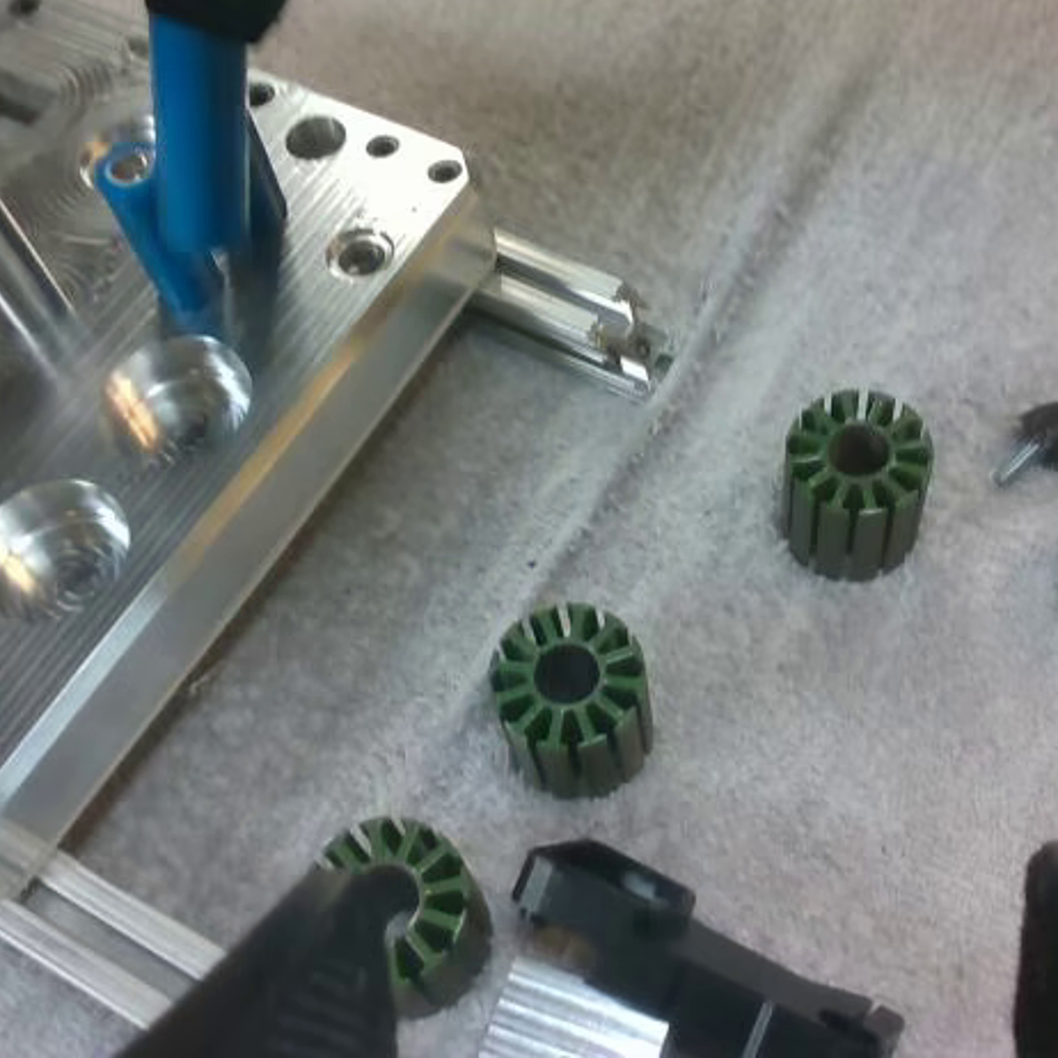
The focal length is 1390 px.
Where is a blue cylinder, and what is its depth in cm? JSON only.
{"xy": [202, 120], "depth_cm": 30.3}
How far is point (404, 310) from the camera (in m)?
0.382
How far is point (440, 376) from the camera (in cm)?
42.2
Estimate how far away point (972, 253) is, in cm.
43.7
